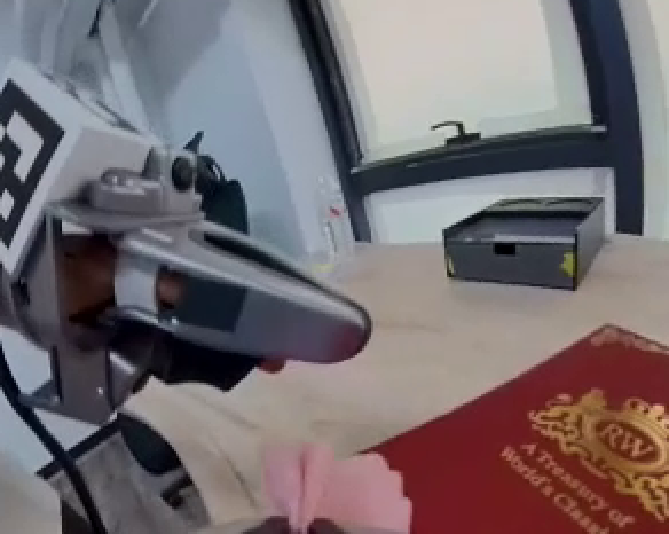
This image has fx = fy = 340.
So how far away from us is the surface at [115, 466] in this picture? 136.8cm
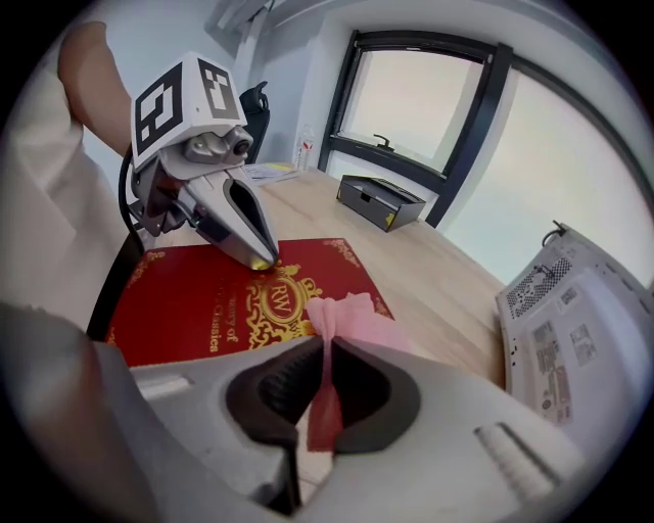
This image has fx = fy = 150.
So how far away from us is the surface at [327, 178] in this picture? 65.4cm
